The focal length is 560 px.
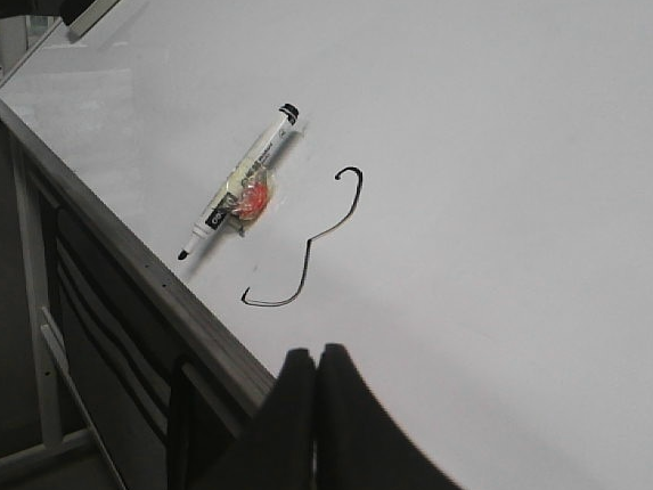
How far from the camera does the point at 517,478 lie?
0.793 ft

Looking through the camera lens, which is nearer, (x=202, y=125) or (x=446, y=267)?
(x=446, y=267)

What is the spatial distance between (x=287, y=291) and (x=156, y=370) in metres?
0.188

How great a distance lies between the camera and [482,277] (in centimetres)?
29.4

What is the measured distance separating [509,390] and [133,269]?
31.3 cm

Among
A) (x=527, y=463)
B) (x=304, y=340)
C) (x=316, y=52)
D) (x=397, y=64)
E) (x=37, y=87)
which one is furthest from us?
(x=37, y=87)

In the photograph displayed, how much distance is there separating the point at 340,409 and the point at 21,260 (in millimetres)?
957

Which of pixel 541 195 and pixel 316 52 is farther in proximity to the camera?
pixel 316 52

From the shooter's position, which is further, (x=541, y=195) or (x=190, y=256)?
(x=190, y=256)

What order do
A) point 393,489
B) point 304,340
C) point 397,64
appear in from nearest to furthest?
1. point 393,489
2. point 304,340
3. point 397,64

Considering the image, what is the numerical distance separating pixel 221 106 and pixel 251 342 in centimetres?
24.4

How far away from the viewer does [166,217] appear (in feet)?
1.533

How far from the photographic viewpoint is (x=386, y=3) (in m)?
0.446

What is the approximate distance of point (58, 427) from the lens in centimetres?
101.9

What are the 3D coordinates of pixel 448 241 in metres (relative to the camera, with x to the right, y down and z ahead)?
(0.069, -0.002, 0.315)

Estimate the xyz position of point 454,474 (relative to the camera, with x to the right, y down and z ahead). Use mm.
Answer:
(58, 104, 257)

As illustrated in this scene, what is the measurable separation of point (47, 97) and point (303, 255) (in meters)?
0.528

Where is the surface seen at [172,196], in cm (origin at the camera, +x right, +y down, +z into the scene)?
(-13.2, -4.1, 47.6)

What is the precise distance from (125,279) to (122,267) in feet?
0.040

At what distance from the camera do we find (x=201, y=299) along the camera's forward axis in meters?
0.396

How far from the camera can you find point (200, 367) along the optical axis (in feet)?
1.306

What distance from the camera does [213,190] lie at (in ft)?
1.475

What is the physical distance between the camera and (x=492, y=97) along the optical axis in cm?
34.6
